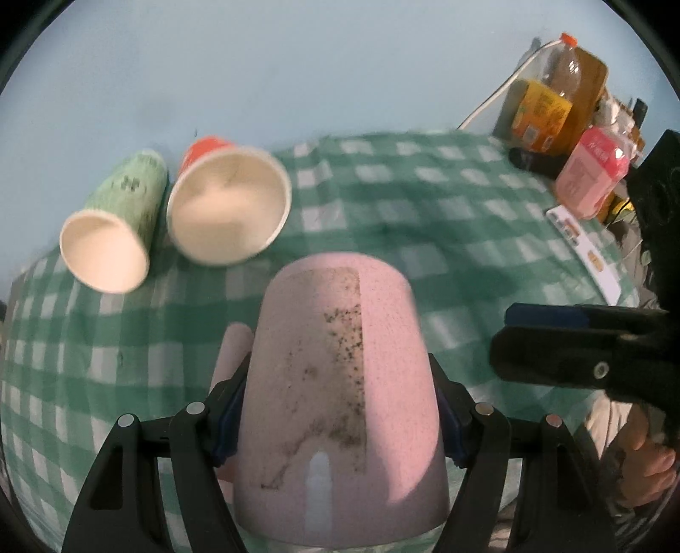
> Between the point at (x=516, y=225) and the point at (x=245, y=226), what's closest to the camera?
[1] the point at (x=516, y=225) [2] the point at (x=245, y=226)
2
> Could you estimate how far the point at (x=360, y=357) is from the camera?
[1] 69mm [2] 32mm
1
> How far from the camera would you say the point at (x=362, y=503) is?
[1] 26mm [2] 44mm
2
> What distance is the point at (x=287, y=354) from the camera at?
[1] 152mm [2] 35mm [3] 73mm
3
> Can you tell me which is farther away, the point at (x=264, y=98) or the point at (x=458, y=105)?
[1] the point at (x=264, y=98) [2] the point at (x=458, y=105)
2
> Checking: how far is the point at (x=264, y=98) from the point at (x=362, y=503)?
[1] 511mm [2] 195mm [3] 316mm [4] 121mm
3
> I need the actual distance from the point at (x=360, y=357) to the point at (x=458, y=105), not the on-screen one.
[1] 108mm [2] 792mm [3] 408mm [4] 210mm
3
